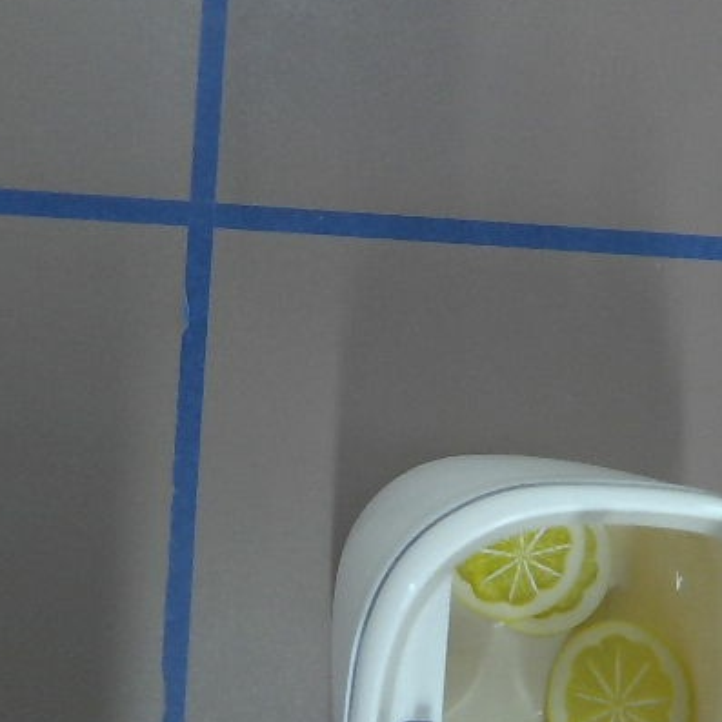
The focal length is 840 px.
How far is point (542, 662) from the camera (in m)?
0.329
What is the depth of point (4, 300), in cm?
32.6
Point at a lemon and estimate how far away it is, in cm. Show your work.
Pixel: (617, 688)
Endpoints: (549, 698), (690, 713)
Apparent size = √((690 - 549)² + (713 - 698)²) = 142 px
True size ≈ 5.1 cm
Depth = focal length × true size / apparent size = 840 × 5.1 / 142 = 30.2 cm
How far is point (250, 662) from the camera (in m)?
0.333
